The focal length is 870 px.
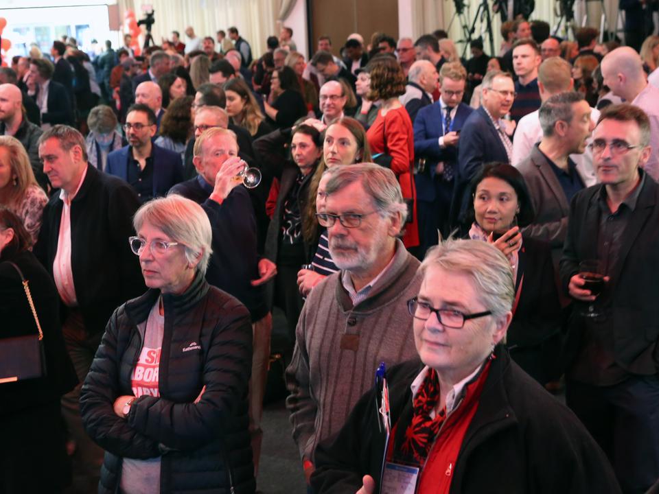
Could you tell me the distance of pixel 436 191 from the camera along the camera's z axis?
18.1 feet

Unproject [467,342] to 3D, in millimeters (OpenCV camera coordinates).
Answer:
(285, 197, 1789)

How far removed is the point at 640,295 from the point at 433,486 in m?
1.38

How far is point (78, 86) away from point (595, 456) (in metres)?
11.0

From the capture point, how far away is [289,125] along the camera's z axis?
6926 mm

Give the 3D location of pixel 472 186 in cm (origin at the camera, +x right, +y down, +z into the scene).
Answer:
(53, -23, 324)

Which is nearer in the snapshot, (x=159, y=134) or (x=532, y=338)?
(x=532, y=338)

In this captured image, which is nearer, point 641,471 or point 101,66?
point 641,471

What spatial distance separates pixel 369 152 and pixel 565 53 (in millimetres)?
5460

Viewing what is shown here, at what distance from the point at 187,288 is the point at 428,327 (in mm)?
1071

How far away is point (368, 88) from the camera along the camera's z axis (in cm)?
608

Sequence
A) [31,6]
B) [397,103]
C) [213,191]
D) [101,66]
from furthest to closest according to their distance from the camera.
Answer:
[31,6] > [101,66] > [397,103] > [213,191]

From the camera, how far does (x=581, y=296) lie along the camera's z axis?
2842mm

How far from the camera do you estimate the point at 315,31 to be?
724 inches

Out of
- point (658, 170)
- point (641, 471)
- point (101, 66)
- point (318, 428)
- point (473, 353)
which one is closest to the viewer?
point (473, 353)

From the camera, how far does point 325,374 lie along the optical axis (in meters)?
2.39

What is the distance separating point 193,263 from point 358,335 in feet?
2.06

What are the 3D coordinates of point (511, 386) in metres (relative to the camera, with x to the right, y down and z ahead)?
(0.38, 0.29, 1.79)

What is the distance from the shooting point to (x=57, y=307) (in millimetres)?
3370

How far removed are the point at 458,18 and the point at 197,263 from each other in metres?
13.9

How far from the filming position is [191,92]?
9.73 m

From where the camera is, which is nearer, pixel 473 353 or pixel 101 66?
pixel 473 353

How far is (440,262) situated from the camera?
184 centimetres
